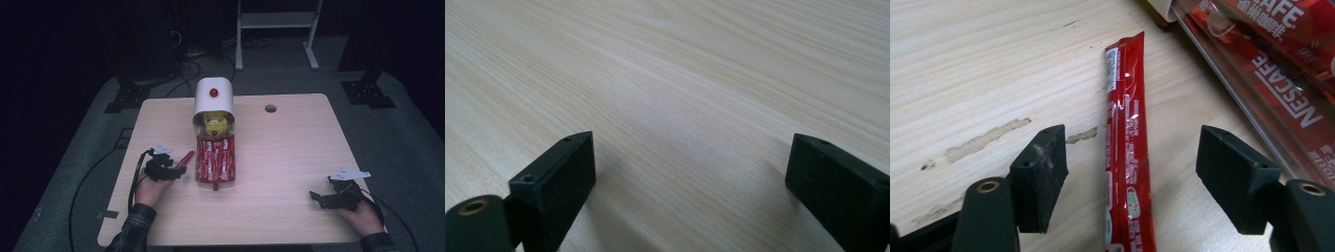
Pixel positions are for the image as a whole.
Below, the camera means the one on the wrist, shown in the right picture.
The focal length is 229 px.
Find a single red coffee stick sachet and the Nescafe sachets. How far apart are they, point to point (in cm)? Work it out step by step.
Single red coffee stick sachet: at (1128, 142), depth ≈ 11.2 cm
Nescafe sachets: at (1294, 85), depth ≈ 10.1 cm
Gap across the image ≈ 7.8 cm
Depth gap = 11.2 − 10.1 = 1.1 cm
Distance = √(gap across the image² + depth gap²) = √(7.8² + 1.1²) = 7.9 cm
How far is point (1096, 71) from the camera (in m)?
0.143
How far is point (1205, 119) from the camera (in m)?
0.134
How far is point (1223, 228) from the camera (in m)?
0.109
